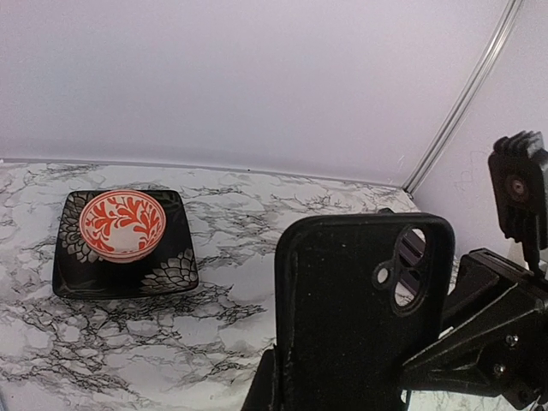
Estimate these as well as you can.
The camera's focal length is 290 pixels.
Between the surface at x=140, y=68 and the surface at x=495, y=32, the nearer to the camera turns out to be the surface at x=140, y=68.
Between the surface at x=223, y=294 and the surface at x=503, y=372, the nearer to the camera turns out to be the surface at x=503, y=372.
Between the surface at x=110, y=107 and the surface at x=49, y=345, the nearer to the camera turns out to be the surface at x=49, y=345.
The distance separating the surface at x=495, y=32 and the surface at x=223, y=294 is roughly 0.942 m.
Looking through the camera, the surface at x=326, y=144 is about 0.672 m away.
